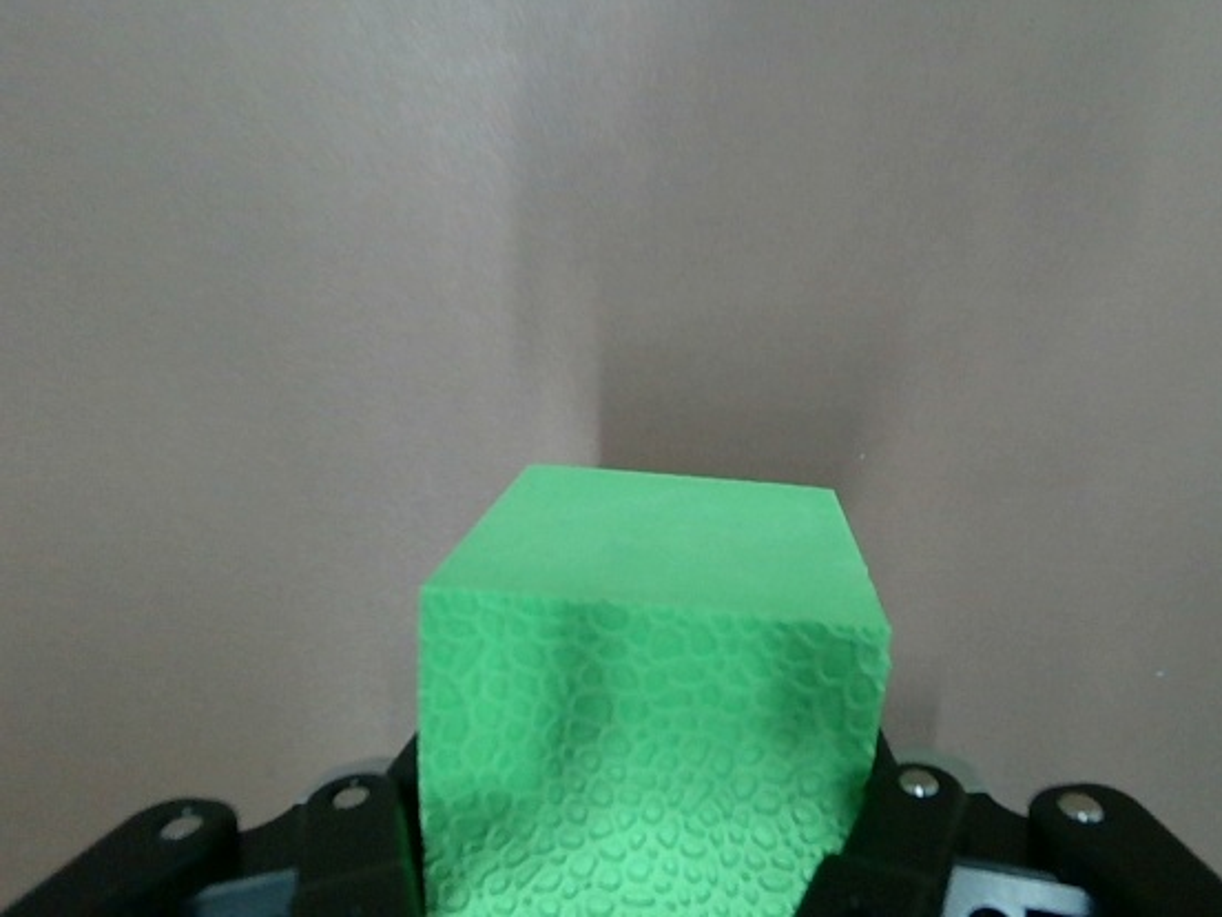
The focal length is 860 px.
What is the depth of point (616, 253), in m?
0.206
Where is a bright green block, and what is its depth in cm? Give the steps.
Position in the image: (651, 672)
Endpoints: (421, 692), (882, 692)
Apparent span = 882 - 421 = 461 px
Real span ≈ 5.6 cm
Depth = focal length · real span / apparent span = 860 · 5.6 / 461 = 10.4 cm
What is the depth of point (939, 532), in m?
0.222
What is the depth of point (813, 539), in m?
0.132
